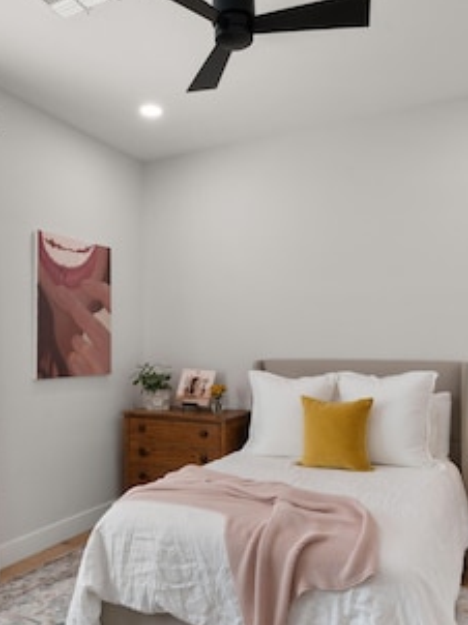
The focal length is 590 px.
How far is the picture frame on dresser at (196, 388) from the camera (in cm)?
439.1
